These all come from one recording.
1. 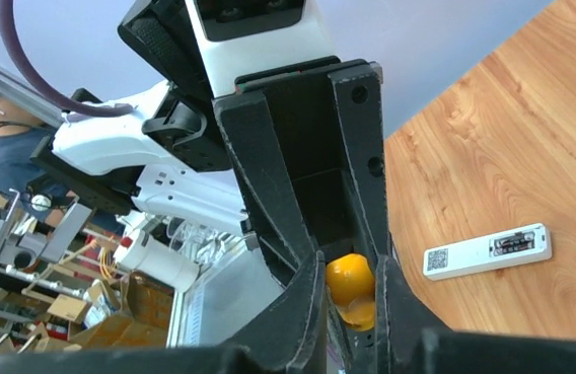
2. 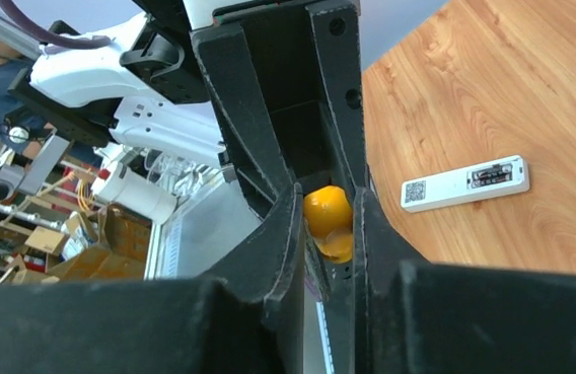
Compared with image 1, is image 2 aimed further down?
yes

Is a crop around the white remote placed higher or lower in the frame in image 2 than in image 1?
higher

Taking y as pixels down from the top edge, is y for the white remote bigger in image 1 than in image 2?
yes

